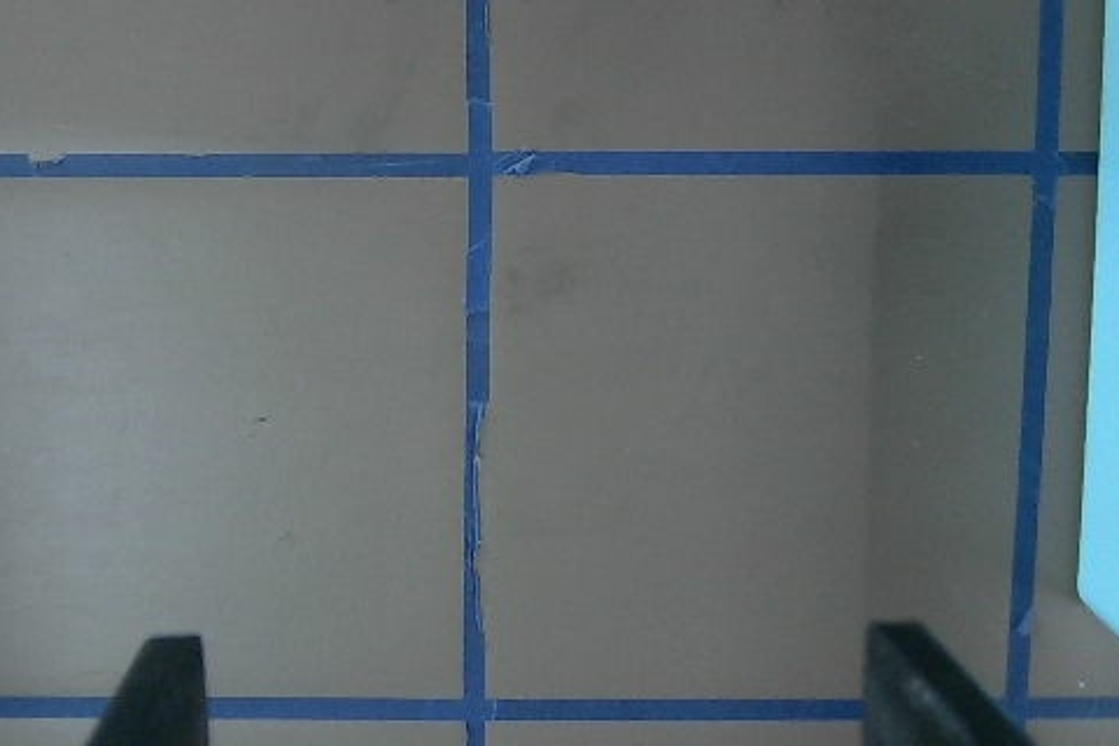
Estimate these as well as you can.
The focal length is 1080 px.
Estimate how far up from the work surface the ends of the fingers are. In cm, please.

The drop is 30.2 cm.

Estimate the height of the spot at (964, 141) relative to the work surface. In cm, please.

It's 0.0 cm up.

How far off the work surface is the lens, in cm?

The camera is at 45.5 cm.

